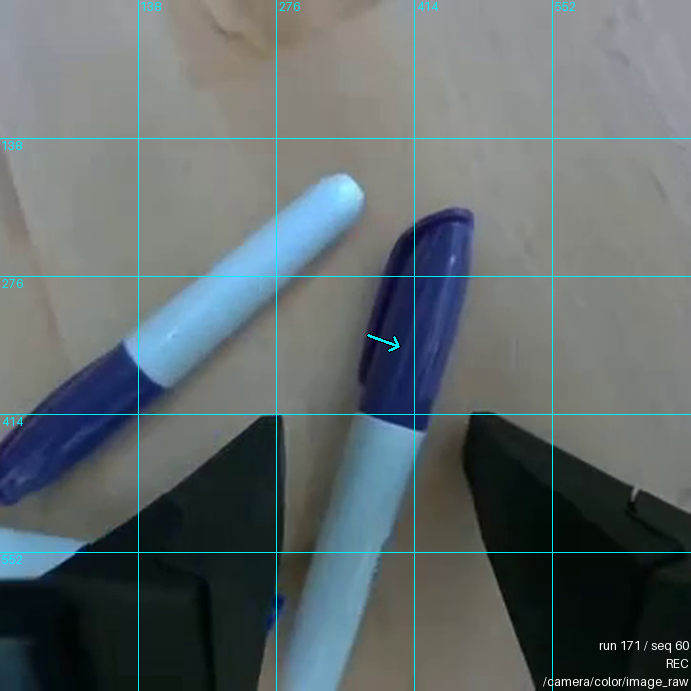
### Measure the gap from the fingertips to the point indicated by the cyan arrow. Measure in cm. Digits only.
2.1

